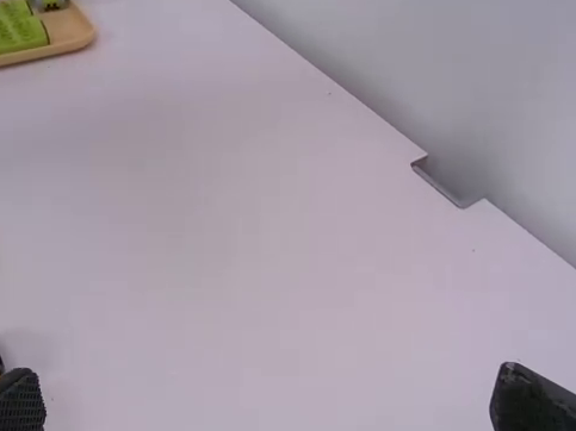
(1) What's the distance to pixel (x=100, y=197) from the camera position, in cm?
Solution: approx. 36.3 cm
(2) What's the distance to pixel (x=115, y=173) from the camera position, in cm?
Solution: approx. 38.3 cm
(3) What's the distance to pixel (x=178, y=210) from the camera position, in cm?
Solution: approx. 36.4 cm
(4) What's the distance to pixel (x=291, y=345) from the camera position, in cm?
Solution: approx. 29.8 cm
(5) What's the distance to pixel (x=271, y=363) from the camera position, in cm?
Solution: approx. 28.8 cm
